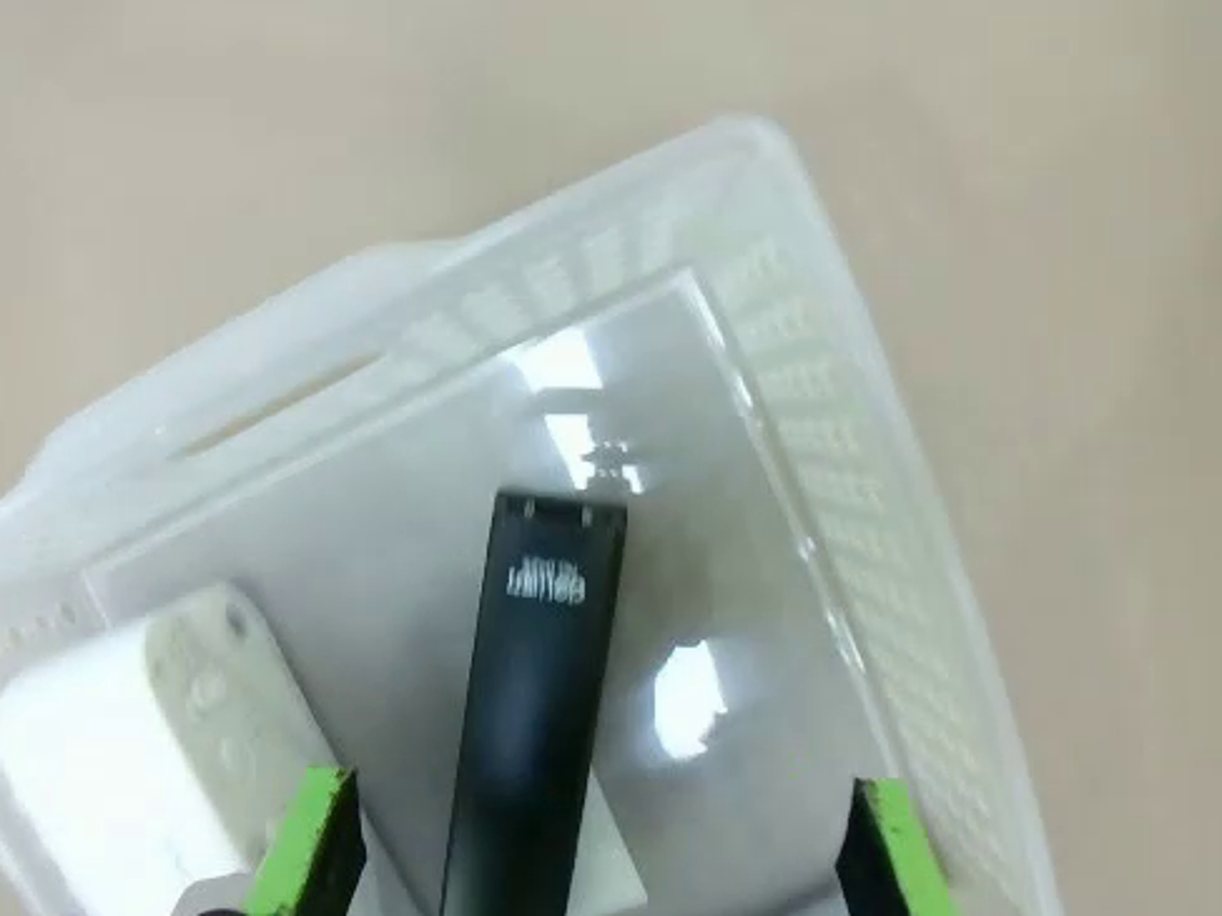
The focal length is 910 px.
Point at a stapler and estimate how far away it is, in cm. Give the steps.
Position in the image: (533, 736)
Endpoints: (462, 735), (591, 754)
Size in the image = sqrt((591 - 462)**2 + (754 - 735)**2) = 130 px
True size ~ 2.9 cm
Distance = focal length * true size / size in the image = 910 * 2.9 / 130 = 20.3 cm
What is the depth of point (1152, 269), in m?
0.21
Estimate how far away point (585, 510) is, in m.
0.19
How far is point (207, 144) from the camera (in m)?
0.22
